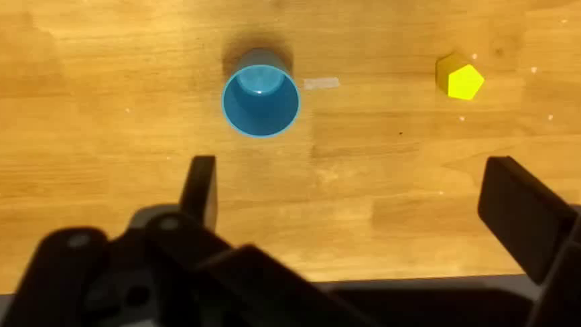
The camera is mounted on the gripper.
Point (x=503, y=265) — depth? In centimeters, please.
75.4 centimeters.

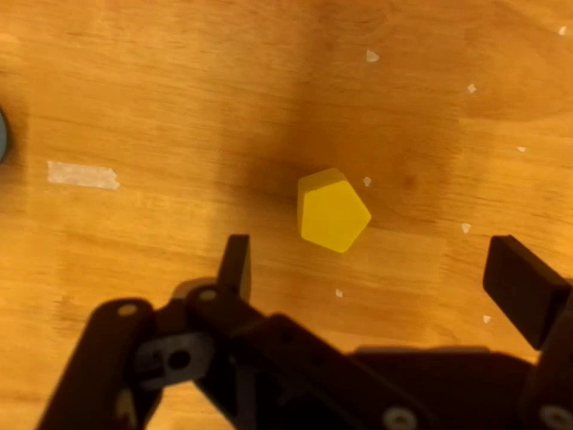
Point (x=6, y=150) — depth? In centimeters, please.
26.1 centimeters.

